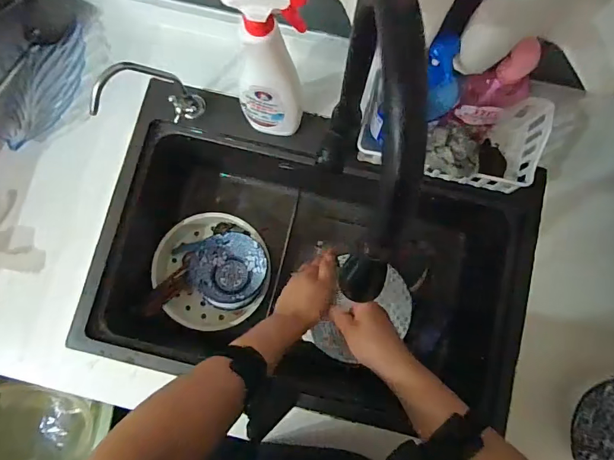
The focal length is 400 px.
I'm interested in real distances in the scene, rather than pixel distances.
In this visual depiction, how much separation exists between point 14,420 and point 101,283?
607mm

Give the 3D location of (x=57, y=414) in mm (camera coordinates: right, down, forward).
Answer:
(-525, 390, 850)

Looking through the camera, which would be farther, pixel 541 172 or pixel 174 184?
pixel 174 184

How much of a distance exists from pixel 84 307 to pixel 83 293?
0.023m

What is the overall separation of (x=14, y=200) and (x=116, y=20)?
0.350 meters

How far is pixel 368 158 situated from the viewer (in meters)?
0.654

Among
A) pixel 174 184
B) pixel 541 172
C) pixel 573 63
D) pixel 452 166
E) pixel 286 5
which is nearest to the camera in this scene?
pixel 286 5

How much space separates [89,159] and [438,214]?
2.088 feet

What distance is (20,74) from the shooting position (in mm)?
681

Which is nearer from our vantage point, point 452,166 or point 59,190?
point 452,166

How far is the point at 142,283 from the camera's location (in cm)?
74.0

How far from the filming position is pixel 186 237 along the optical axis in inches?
33.05

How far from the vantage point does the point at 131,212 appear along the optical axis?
2.269ft

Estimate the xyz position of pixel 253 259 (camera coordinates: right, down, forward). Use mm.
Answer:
(-97, 54, 731)

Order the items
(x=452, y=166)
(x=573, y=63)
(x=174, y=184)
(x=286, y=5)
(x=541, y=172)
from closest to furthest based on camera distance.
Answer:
(x=286, y=5)
(x=573, y=63)
(x=452, y=166)
(x=541, y=172)
(x=174, y=184)

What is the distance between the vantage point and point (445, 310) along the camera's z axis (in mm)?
790

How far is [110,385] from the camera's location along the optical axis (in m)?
0.615

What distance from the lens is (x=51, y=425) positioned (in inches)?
33.07

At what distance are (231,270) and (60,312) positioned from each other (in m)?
0.278

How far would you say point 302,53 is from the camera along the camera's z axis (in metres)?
0.663

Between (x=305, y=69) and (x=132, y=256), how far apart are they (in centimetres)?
44.3

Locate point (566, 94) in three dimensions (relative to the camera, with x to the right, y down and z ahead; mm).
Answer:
(412, -215, 639)

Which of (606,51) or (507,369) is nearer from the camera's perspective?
(606,51)
